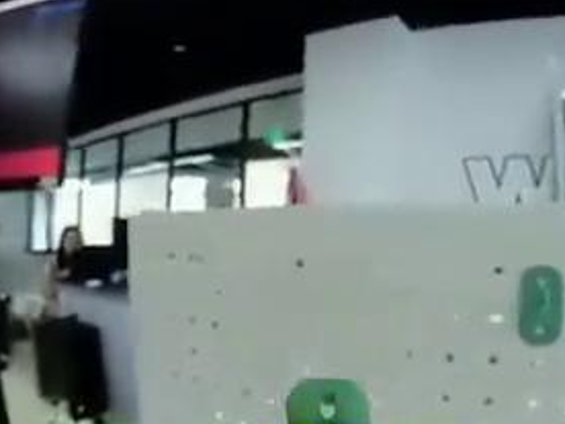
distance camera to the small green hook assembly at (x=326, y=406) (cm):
12
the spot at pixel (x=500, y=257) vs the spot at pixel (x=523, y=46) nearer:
spot at pixel (x=500, y=257)
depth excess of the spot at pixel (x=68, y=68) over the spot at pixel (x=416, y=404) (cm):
36
